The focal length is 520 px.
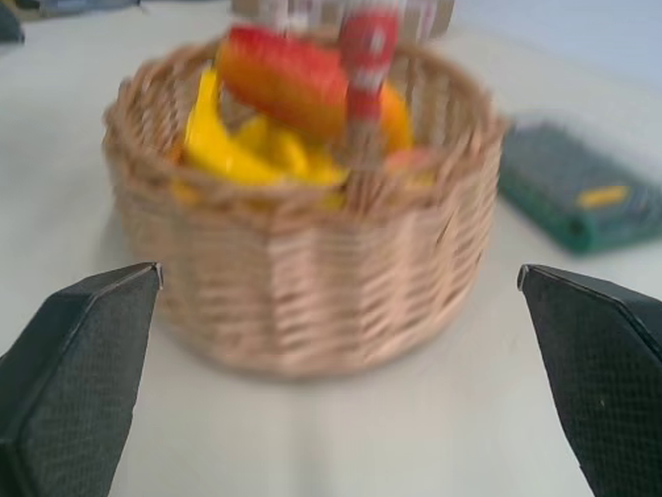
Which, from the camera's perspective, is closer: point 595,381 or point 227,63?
point 595,381

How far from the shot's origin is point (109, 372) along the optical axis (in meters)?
0.07

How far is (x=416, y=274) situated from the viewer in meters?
0.22

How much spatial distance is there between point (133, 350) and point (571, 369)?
73 mm

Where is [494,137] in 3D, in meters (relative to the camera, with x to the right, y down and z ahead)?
(0.075, -0.051, 0.244)

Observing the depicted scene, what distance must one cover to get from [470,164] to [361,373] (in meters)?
0.11

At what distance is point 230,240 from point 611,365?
151 mm

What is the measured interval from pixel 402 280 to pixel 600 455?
14.1cm

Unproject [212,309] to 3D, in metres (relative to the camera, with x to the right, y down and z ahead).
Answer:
(-0.053, 0.027, 0.231)

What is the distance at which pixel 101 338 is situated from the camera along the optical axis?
0.07 m

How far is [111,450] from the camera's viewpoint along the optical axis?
0.247 ft

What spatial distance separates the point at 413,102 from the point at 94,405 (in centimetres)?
30.9

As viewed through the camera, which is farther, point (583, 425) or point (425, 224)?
point (425, 224)

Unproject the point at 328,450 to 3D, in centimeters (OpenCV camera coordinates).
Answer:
(-0.1, 8.6, 22.4)

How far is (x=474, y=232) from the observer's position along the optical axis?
0.23 m

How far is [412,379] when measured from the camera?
0.26 meters

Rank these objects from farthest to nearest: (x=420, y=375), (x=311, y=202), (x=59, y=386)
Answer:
(x=420, y=375)
(x=311, y=202)
(x=59, y=386)

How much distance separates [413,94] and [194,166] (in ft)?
0.52

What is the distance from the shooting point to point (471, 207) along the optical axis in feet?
0.73

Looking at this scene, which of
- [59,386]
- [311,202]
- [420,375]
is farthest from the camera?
[420,375]

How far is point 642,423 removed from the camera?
68 millimetres

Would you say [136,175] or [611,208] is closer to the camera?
[136,175]

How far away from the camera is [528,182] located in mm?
374
